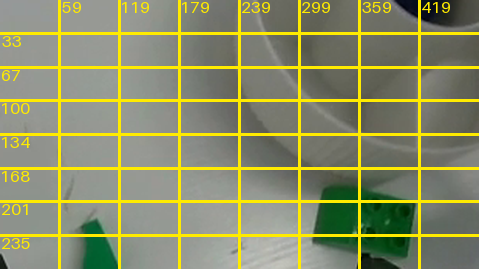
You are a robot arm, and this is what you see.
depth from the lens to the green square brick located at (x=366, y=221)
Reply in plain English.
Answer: Its depth is about 32.4 cm.
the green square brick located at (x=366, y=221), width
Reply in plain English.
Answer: About 3.4 cm.
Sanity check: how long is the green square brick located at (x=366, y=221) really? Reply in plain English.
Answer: About 5.1 cm.
